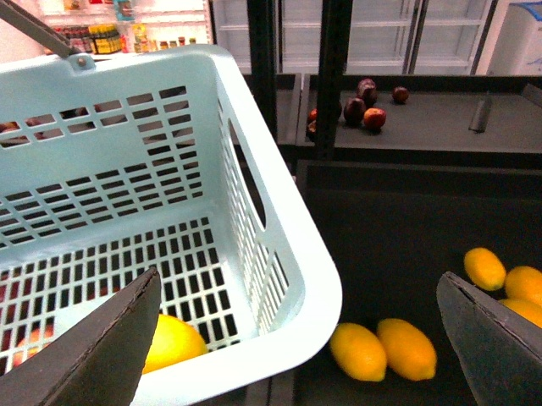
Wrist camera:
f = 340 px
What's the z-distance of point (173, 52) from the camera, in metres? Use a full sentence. Point (173, 52) sits 0.293 metres from the camera.
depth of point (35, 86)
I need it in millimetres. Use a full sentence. From the viewpoint of this photo, point (35, 86) is 274 millimetres away.
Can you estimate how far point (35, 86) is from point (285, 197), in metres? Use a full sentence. The actual distance between point (285, 197) and point (35, 86) is close to 0.234 metres.
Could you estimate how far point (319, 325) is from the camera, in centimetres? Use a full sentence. In this image, the depth of point (319, 325) is roughly 15.2 centimetres.
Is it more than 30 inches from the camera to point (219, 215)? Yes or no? no
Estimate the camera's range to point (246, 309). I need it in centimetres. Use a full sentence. From the lens, point (246, 309) is about 34.0 centimetres away.
